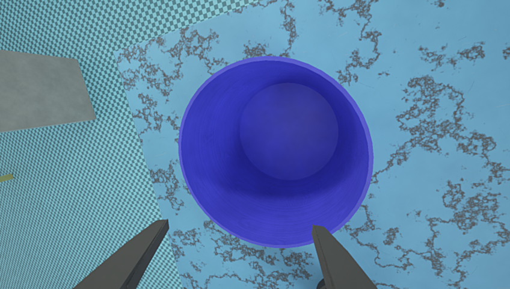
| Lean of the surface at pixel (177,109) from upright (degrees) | 90 |
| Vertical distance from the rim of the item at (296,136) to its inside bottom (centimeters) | 14.3 |
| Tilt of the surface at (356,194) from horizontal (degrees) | 89 |
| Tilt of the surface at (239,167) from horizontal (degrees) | 81 |
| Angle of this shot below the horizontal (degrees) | 69 |
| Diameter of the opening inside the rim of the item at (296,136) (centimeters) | 18.4 |
